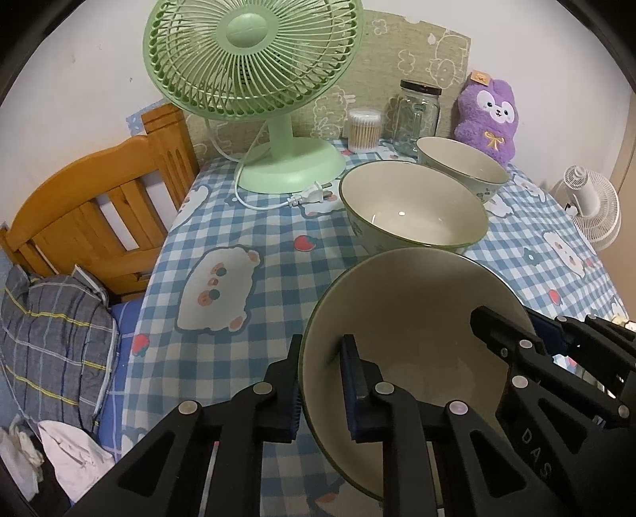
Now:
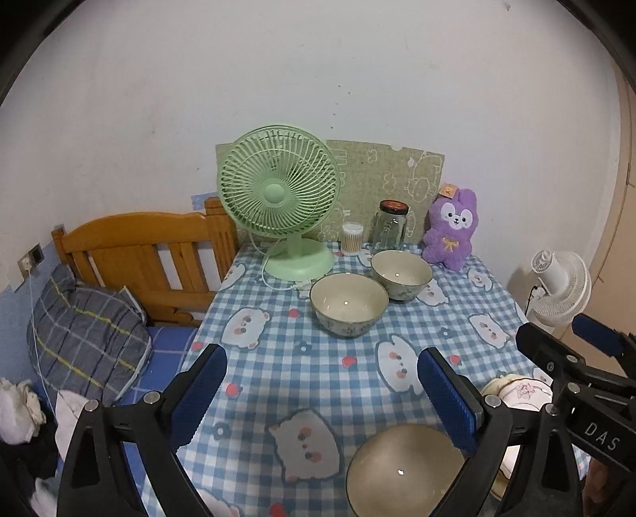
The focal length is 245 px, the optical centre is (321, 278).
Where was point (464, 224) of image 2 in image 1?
[507, 117]
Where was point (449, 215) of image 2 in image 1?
[489, 105]
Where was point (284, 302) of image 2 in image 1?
[280, 228]
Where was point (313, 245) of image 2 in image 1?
[308, 142]
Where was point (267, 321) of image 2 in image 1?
[257, 267]
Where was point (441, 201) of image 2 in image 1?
[475, 88]
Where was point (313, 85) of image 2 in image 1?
out of view
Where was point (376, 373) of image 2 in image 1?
hidden
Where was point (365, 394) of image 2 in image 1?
hidden
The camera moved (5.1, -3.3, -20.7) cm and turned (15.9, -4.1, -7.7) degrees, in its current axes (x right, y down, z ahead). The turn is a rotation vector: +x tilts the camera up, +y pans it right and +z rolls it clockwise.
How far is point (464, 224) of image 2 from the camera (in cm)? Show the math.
In image 1: (507, 117)
Lens distortion: too large to triangulate
Estimated depth: about 53.6 cm
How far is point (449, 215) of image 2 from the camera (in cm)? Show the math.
In image 1: (489, 105)
Lens distortion: too large to triangulate
Estimated depth: about 54.6 cm
